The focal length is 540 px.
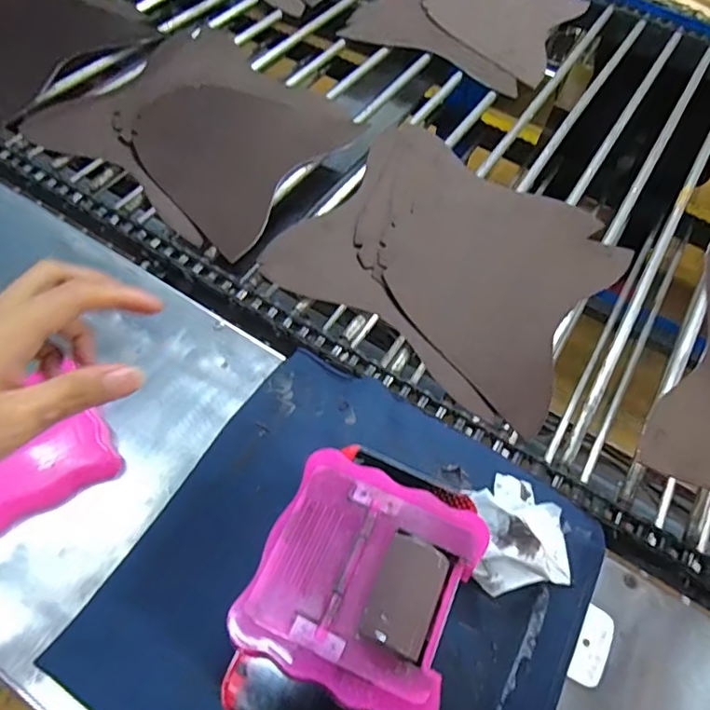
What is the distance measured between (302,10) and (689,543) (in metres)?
0.86

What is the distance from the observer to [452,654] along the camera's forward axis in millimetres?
366

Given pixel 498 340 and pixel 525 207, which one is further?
pixel 525 207

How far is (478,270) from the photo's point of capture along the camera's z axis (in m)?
0.56

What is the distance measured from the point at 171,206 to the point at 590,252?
18.06 inches

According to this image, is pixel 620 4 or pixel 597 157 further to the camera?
pixel 620 4

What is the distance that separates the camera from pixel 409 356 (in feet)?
1.70

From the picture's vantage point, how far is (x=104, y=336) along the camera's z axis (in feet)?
1.58

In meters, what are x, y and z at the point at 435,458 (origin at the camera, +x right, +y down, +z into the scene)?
(0.066, 0.085, 0.439)

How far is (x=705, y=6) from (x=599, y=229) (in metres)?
0.55

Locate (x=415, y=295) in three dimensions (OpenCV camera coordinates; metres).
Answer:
(0.060, -0.059, 0.537)

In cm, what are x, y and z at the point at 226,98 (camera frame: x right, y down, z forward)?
(-16.4, -32.8, 68.4)

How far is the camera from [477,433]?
481 millimetres

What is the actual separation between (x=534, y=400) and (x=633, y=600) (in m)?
0.17

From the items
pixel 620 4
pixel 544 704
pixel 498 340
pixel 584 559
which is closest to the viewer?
pixel 544 704

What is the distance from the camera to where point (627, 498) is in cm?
46.1

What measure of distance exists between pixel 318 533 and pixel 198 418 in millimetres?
205

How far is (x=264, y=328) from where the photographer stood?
0.53 metres

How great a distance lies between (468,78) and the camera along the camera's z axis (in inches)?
29.68

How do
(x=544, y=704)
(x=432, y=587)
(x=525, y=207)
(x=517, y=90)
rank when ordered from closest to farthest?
1. (x=432, y=587)
2. (x=544, y=704)
3. (x=525, y=207)
4. (x=517, y=90)

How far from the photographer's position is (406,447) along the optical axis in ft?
1.45

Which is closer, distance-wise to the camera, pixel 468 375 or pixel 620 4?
pixel 468 375

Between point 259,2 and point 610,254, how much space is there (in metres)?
0.65
